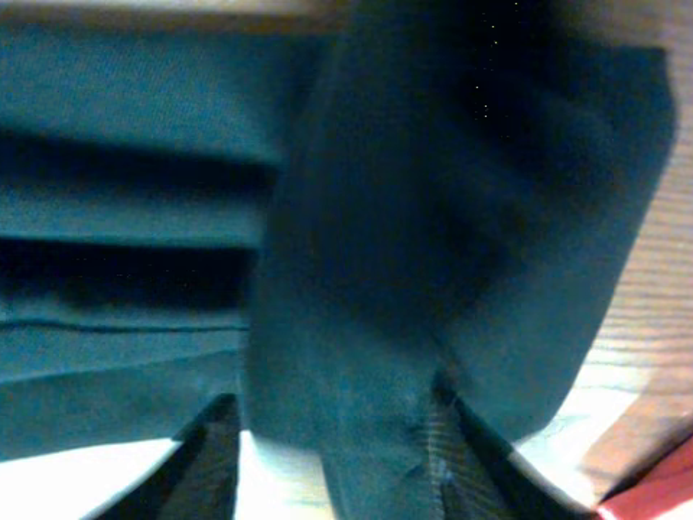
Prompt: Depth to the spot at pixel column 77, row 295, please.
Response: 154 mm

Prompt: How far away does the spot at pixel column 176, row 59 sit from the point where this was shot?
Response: 125 mm

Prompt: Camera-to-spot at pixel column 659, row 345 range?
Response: 215 mm

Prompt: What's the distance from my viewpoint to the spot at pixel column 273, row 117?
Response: 138 mm

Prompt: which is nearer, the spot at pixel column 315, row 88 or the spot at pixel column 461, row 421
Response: the spot at pixel column 461, row 421

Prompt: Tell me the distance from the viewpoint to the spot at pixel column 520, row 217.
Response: 164 mm

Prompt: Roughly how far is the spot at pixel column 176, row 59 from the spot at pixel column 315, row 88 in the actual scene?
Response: 39 mm

